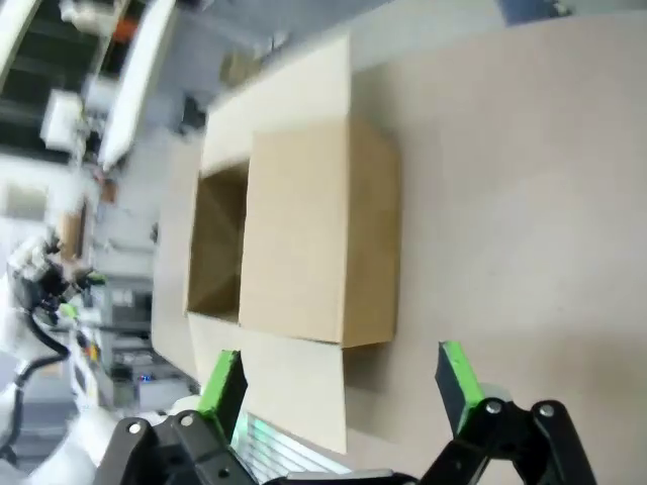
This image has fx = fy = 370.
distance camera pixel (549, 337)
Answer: 12.0 in
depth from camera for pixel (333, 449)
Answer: 14.7 in
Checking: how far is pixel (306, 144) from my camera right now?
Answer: 15.3 in
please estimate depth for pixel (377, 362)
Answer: 17.4 in
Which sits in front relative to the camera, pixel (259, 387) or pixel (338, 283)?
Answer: pixel (338, 283)
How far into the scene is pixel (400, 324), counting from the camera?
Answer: 16.7 in
